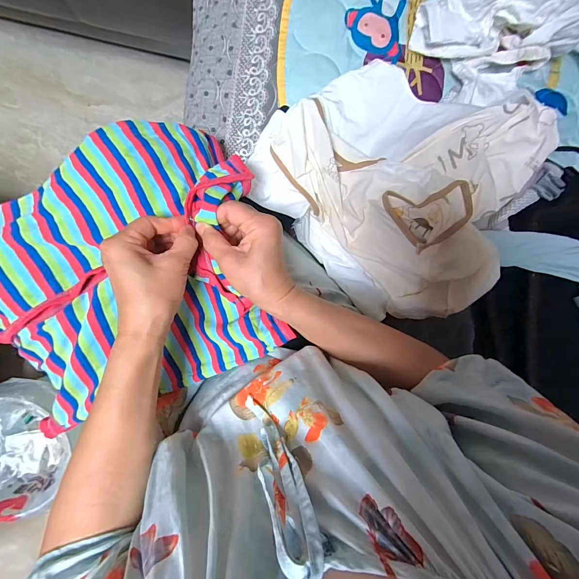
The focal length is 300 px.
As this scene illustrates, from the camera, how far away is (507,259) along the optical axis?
0.39 m

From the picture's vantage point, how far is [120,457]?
26.2 cm

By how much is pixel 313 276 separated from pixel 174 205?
0.635 ft

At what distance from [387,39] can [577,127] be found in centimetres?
31.9

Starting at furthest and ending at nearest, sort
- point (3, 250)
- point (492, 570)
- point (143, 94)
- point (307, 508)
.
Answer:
point (143, 94) > point (3, 250) > point (307, 508) > point (492, 570)

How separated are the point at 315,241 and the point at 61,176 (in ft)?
1.03

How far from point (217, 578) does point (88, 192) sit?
0.37m

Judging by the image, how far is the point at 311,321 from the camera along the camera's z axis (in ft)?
1.05

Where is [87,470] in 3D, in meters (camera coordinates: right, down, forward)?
(-0.168, 0.150, 0.251)

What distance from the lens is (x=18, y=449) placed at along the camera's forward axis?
0.64 metres

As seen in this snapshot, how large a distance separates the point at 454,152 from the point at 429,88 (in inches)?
5.60

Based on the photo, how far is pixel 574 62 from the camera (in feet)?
1.44

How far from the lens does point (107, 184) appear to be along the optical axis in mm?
332

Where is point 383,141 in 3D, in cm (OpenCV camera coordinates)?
(12.6, -20.0, 40.8)

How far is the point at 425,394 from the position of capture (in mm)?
275

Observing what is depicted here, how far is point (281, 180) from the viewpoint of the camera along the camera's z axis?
416mm

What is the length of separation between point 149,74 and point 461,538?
1.00 m

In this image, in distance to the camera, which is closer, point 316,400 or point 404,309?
point 316,400

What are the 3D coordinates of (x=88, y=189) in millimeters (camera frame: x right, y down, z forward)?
(-223, -111, 336)

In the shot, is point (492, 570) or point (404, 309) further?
point (404, 309)

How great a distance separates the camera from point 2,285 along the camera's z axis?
0.33 metres

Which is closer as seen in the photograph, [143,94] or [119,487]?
[119,487]

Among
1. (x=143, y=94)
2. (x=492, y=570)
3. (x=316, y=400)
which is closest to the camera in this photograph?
(x=492, y=570)
